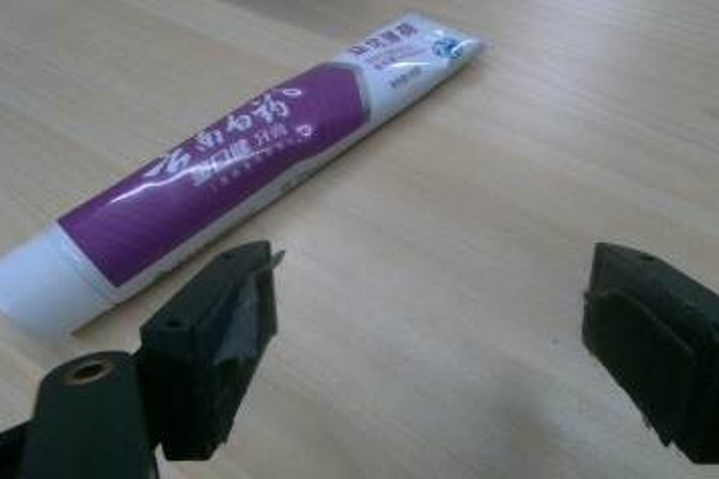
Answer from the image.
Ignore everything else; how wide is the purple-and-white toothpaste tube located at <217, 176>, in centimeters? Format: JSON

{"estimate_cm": 3.1}

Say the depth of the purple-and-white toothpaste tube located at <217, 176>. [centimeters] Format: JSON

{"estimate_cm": 13.8}

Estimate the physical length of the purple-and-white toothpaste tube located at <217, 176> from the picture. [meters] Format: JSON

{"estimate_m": 0.185}

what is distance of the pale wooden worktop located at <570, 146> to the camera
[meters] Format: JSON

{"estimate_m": 0.176}

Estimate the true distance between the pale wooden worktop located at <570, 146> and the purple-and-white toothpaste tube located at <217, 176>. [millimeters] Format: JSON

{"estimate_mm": 134}

